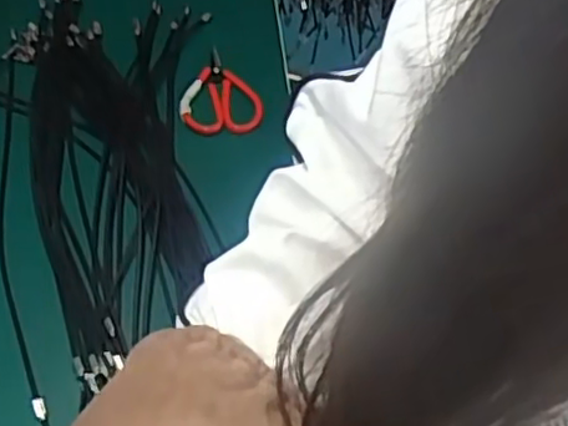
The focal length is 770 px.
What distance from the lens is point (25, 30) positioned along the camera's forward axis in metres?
0.82

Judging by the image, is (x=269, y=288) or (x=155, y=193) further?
(x=155, y=193)

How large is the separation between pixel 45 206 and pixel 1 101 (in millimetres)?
154

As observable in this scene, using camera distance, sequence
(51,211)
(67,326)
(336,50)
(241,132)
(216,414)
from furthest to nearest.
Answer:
(336,50)
(241,132)
(51,211)
(67,326)
(216,414)

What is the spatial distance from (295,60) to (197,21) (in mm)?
363

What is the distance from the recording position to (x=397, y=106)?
0.28 meters

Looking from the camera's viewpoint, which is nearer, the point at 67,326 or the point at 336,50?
the point at 67,326

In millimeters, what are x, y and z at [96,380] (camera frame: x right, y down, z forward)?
(-143, 127, 588)

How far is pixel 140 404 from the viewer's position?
0.975 ft

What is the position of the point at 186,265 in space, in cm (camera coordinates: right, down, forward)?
(-8.5, 4.5, 66.6)

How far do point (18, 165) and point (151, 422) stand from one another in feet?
1.60

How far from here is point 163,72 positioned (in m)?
0.80

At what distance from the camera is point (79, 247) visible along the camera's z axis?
2.165 ft

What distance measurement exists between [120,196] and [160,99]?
4.83 inches

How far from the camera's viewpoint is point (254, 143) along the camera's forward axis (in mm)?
753

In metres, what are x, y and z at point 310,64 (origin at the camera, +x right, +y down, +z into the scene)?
(0.042, -0.238, 1.232)

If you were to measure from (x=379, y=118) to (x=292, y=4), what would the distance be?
0.91 metres

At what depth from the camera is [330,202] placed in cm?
32.4

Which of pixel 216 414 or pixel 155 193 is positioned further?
pixel 155 193

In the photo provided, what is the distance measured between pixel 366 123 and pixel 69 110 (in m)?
0.51

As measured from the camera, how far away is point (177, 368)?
0.30 metres

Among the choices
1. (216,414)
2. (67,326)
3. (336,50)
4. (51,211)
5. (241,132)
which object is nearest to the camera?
(216,414)

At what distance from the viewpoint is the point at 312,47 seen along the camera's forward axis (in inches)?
46.20
